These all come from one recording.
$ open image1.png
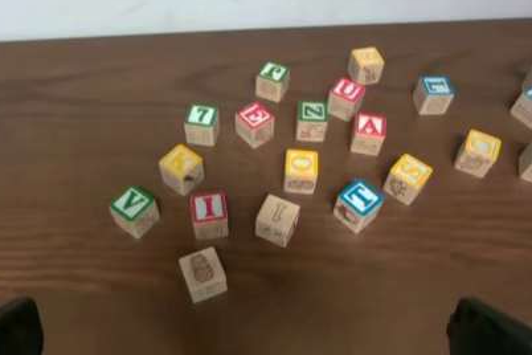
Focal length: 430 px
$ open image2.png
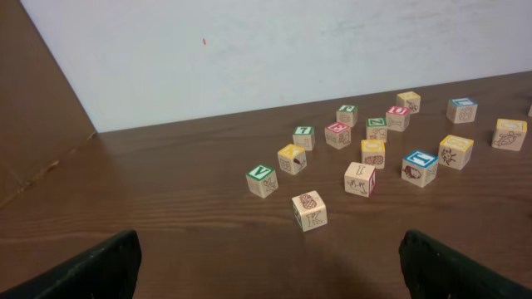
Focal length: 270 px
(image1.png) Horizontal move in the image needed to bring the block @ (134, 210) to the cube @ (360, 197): right.
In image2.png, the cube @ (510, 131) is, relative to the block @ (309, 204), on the right.
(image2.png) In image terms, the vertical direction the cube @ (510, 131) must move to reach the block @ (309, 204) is down.
